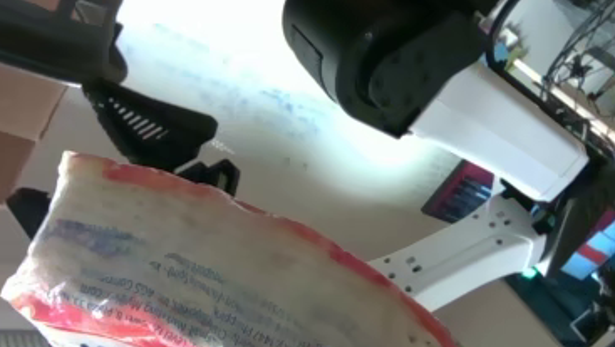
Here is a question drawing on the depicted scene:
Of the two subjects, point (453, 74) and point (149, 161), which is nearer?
point (453, 74)

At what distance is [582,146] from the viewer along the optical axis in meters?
0.391

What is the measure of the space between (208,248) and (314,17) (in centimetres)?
20.1

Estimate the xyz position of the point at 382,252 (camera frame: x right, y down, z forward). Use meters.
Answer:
(0.519, 0.538, 3.639)

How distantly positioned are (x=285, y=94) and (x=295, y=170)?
0.472 metres

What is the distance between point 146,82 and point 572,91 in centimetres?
175.5

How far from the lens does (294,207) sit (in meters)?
3.168

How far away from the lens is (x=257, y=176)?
116.09 inches

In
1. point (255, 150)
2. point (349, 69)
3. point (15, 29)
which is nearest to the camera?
point (349, 69)

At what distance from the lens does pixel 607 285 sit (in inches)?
49.79

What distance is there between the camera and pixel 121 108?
362 mm

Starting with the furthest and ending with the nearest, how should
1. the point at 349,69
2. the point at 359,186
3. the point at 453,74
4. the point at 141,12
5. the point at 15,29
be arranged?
1. the point at 359,186
2. the point at 141,12
3. the point at 15,29
4. the point at 453,74
5. the point at 349,69

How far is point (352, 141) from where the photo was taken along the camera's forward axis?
9.942 feet

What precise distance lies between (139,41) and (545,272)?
215.8 centimetres

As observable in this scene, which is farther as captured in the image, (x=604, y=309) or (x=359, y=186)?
(x=359, y=186)

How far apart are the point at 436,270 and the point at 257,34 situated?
7.164 ft

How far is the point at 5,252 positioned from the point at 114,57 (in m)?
2.418

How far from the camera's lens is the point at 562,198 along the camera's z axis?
416 millimetres

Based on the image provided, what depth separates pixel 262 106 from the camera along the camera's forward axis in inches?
106.77

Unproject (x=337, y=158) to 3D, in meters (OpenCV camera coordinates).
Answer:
(0.178, -0.079, 3.060)

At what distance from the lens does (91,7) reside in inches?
15.13

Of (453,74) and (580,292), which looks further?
(580,292)

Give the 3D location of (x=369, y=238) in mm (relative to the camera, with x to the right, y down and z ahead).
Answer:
(414, 432, 3531)
